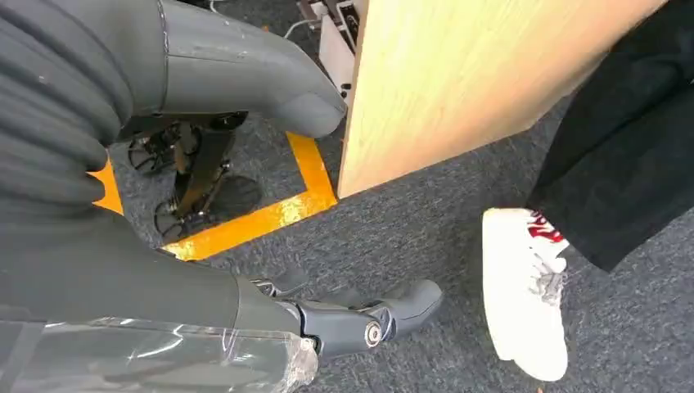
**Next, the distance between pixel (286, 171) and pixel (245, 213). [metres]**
0.141

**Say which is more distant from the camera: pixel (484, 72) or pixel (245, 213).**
pixel (245, 213)

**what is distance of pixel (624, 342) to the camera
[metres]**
0.831

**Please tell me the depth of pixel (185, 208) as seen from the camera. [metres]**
0.711

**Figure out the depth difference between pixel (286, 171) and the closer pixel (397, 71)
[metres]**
0.386

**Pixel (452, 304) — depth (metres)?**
0.813

